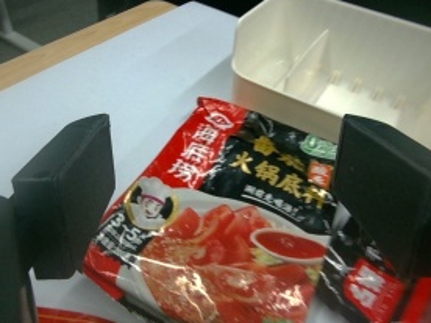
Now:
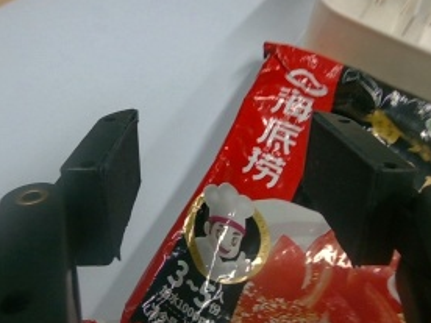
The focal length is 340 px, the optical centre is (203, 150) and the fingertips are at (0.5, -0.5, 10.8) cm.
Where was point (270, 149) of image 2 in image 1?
[188, 160]
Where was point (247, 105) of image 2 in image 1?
[177, 134]
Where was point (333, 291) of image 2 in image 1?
[213, 236]
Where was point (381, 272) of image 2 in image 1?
[248, 229]
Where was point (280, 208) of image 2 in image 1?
[189, 193]
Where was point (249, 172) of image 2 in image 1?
[172, 172]
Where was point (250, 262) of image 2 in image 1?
[164, 220]
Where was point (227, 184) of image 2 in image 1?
[156, 177]
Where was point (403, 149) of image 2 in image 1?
[273, 158]
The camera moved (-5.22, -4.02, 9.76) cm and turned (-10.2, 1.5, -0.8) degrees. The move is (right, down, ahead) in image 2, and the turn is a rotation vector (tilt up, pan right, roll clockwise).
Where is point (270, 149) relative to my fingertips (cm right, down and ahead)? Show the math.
Match in image 1: (188, 160)
Lens distortion: small
With the camera's turn undone = (188, 160) rotated by (10.2, -1.5, 0.8) degrees = (179, 99)
Disparity in x = 179 - 270 = -91 px
Pixels from centre = 179 - 203 = -24 px
Depth = (focal length * move right - pixels from centre * move ahead) / disparity = (340 * (-5.22) - (-24) * 9.76) / (-91) = (-1774.8 - (-234.24)) / (-91) = -1540.56 / (-91) = 16.9 cm
Right of the camera = (x - centre x) * depth / focal length = (270 - 203) * 16.9 / 340 = 3.3 cm
Down from the camera = (y - centre y) * depth / focal length = (149 - 150) * 16.9 / 340 = 0.0 cm
Offset = (right, down, depth) - fingertips = (3.3, 0.0, 16.9) - (0.5, -0.5, 10.8) = (2.8, 0.5, 6.1) cm
Between the fingers? no
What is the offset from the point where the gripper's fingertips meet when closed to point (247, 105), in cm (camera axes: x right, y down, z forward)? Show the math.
Match in image 1: (177, 134)
Lens distortion: small
With the camera's turn undone = (177, 134) rotated by (10.2, -1.5, 0.8) degrees = (168, 72)
Disparity in x = 168 - 247 = -79 px
Pixels from centre = 168 - 203 = -35 px
Depth = (focal length * move right - pixels from centre * move ahead) / disparity = (340 * (-5.22) - (-35) * 9.76) / (-79) = (-1774.8 - (-341.6)) / (-79) = -1433.2 / (-79) = 18.1 cm
Right of the camera = (x - centre x) * depth / focal length = (247 - 203) * 18.1 / 340 = 2.3 cm
Down from the camera = (y - centre y) * depth / focal length = (105 - 150) * 18.1 / 340 = -2.4 cm
Offset = (right, down, depth) - fingertips = (2.3, -2.4, 18.1) - (0.5, -0.5, 10.8) = (1.8, -1.9, 7.3) cm
Between the fingers? no
